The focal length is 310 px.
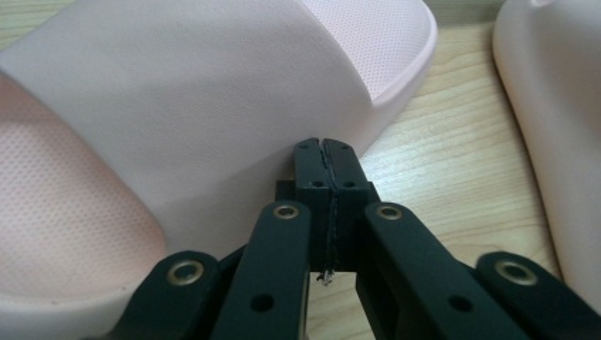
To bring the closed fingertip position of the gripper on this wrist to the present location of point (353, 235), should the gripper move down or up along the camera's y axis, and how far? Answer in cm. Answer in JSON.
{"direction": "down", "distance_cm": 2.3}

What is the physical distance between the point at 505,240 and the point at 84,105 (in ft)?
0.643

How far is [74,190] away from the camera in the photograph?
12.1 centimetres

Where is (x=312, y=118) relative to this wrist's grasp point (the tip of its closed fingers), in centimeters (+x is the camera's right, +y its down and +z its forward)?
(0.0, -1.7, 1.8)

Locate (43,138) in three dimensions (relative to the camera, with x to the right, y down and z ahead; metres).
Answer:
(-0.100, -0.013, 0.119)

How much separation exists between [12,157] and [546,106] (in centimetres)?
26.1

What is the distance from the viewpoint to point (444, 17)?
237 millimetres

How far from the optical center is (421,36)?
175mm

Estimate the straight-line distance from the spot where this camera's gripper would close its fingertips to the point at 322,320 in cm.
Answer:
7.1

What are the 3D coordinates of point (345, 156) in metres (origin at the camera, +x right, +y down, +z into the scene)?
(0.015, -0.005, 0.102)

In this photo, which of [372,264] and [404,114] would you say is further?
[404,114]

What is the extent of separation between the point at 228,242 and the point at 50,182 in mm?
76

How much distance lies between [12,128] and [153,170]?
0.215 feet

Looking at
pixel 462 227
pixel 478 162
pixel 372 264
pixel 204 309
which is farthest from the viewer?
pixel 478 162

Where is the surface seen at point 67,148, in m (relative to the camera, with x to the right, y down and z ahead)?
(-0.087, -0.008, 0.113)

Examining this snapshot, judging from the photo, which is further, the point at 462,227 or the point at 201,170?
the point at 462,227

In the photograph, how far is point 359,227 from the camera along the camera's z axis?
0.081 m

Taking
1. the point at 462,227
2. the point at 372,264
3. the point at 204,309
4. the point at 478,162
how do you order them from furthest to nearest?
the point at 478,162, the point at 462,227, the point at 372,264, the point at 204,309

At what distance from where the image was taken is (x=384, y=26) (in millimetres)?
170

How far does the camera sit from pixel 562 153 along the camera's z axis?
17.0 centimetres

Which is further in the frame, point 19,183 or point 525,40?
point 525,40

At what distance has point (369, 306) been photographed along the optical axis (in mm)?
78

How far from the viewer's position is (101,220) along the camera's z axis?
0.114 metres

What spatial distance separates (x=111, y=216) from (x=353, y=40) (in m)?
0.140

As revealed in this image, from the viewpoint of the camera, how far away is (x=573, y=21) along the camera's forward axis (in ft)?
0.582

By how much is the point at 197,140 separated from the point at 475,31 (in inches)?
9.42

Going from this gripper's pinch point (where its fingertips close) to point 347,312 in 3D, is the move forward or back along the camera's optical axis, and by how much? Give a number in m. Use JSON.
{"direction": "forward", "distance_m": 0.024}
